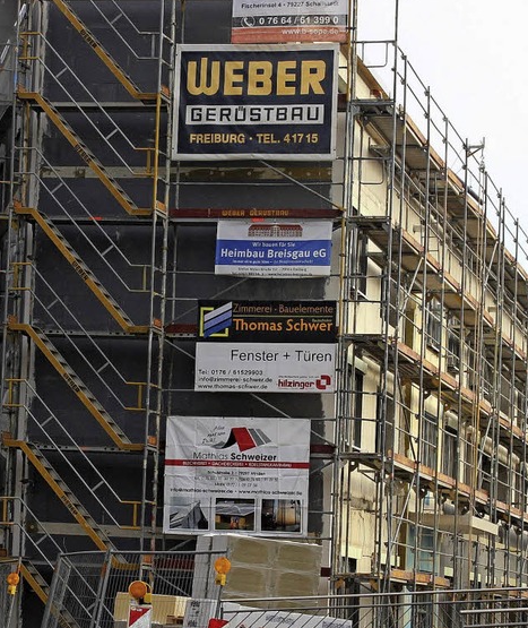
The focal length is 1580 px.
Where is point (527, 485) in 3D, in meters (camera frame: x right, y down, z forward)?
(7.79, 5.08, 46.61)

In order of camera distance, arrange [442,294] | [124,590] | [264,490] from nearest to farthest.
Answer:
1. [124,590]
2. [264,490]
3. [442,294]

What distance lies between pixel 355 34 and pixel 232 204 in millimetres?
3991

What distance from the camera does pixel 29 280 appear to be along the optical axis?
29414 mm

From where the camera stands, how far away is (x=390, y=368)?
1214 inches

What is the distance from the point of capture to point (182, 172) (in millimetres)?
29597

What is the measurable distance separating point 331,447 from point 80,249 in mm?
6059

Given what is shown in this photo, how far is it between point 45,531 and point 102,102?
815 centimetres

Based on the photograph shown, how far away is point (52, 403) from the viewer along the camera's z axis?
29.2m

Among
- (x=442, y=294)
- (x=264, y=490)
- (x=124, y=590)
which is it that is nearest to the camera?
(x=124, y=590)

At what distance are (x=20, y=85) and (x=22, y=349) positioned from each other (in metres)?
5.01

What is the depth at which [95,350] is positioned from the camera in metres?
29.2

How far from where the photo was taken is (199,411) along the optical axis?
28.7m

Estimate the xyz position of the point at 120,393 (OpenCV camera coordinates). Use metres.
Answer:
(-2.64, 1.46, 29.04)

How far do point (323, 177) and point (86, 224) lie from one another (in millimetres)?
4532

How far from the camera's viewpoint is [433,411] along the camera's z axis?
117 ft

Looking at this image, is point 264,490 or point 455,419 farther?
point 455,419

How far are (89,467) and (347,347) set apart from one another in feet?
17.0

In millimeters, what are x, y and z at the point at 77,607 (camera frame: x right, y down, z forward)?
(-2395, 3759, 20237)

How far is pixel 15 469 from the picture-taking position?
94.3 ft

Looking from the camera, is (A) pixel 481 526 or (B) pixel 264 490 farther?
(A) pixel 481 526

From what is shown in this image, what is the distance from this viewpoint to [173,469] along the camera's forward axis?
2799cm
